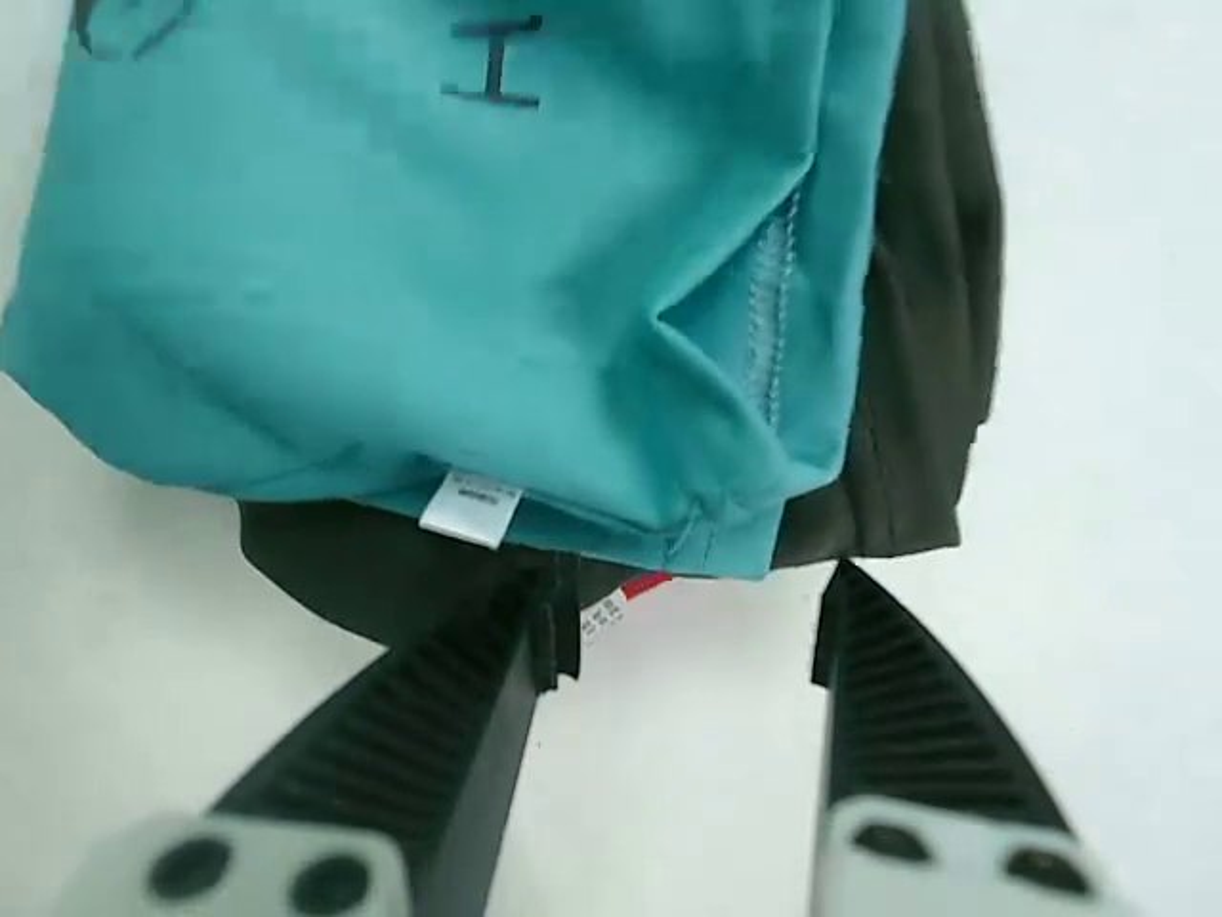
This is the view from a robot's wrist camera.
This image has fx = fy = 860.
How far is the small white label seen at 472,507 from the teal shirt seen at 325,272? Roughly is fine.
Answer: Around 5 centimetres, point to point.
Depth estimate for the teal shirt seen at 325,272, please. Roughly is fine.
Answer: That's 15 centimetres.
